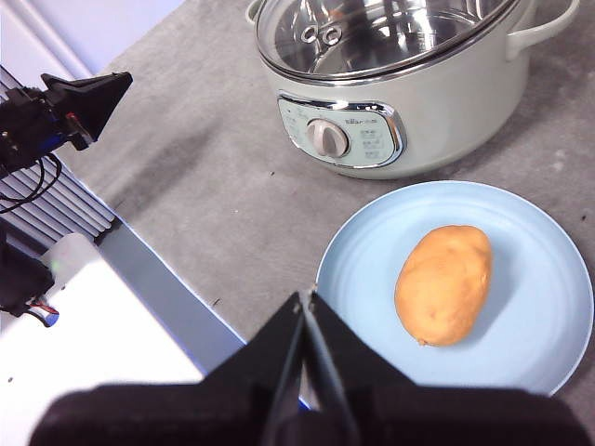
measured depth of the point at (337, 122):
34 cm
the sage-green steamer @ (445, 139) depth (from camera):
35 cm
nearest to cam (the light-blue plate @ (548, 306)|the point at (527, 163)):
The light-blue plate @ (548, 306)
